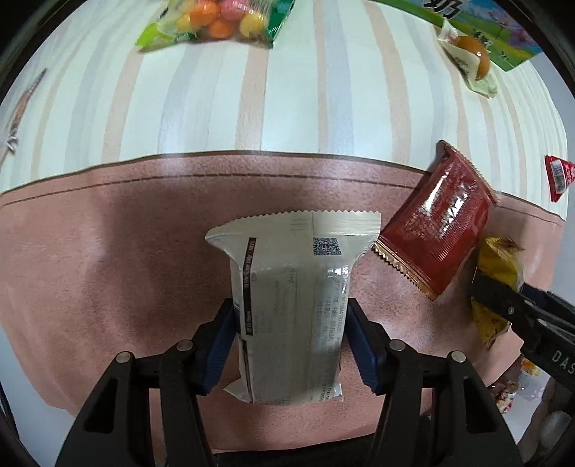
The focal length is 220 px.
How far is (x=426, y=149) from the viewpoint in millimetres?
154

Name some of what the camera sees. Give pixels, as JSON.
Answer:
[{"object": "white snack pack", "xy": [293, 308]}, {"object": "pink cloth", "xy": [107, 272]}]
